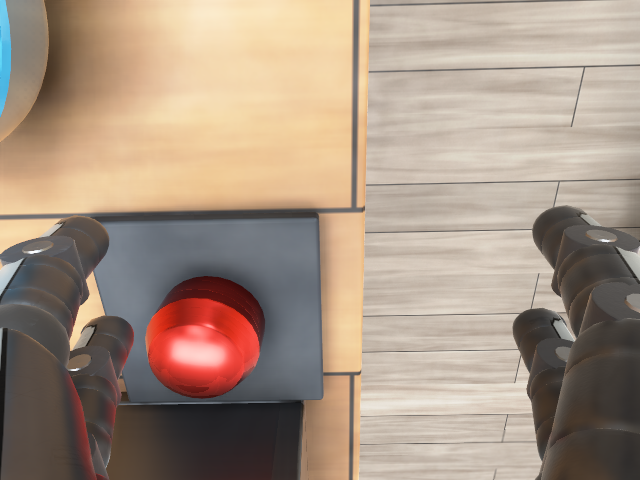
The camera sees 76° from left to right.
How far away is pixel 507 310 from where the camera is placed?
1166 millimetres

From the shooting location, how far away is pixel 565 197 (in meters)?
1.028

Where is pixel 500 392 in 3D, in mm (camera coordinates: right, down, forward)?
(571, 482, 1290)

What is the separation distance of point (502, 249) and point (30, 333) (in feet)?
3.768

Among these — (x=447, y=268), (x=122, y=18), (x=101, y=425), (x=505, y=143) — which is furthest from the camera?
(x=447, y=268)

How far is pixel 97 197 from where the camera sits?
0.174 metres

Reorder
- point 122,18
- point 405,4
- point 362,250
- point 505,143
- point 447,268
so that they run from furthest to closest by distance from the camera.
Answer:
point 447,268 > point 505,143 > point 405,4 > point 362,250 > point 122,18

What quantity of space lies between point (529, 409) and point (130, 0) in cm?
152.7

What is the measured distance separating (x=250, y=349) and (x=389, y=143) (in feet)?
2.876

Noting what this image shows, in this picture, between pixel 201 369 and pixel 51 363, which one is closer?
pixel 51 363

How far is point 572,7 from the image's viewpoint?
859 mm

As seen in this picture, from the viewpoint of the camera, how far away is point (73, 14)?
0.146 m

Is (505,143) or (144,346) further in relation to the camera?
(505,143)

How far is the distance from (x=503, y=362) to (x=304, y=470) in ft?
3.981

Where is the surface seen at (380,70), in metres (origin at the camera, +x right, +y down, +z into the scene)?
(0.135, -0.378, 0.910)

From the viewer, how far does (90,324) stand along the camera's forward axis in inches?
5.41

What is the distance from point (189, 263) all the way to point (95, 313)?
0.062 meters

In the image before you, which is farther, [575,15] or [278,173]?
[575,15]

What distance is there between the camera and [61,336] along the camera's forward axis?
3.09 inches

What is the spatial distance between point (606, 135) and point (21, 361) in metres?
1.188

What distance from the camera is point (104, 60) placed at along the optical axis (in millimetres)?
152

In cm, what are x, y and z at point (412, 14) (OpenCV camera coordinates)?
(19.6, -47.8, 86.5)

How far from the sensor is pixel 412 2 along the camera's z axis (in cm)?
85.6
